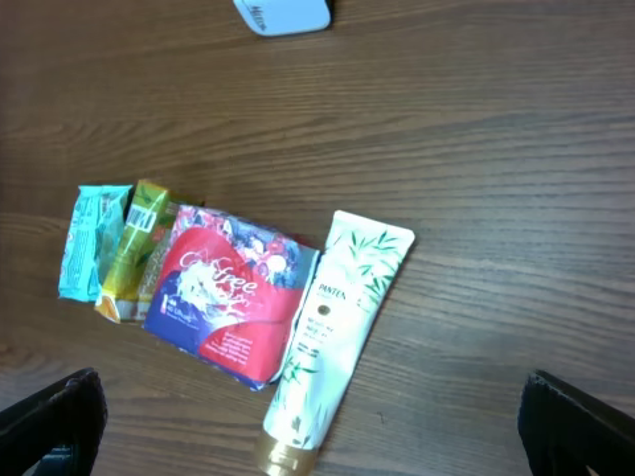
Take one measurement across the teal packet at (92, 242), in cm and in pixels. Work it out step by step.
Real size ≈ 12.7 cm
Opposite edges: (80, 300), (106, 185)
Size in pixels = √((106 - 80)² + (300 - 185)²) = 118 px
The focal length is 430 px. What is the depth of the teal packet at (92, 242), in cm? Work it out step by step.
Distance from the camera = focal length · real size / size in pixels = 430 · 12.7 / 118 = 46.3 cm
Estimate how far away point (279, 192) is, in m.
0.41
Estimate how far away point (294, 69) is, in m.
0.43
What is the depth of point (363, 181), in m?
0.38
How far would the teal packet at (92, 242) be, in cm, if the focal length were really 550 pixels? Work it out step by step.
Distance from the camera = focal length · real size / size in pixels = 550 · 12.7 / 118 = 59.2 cm
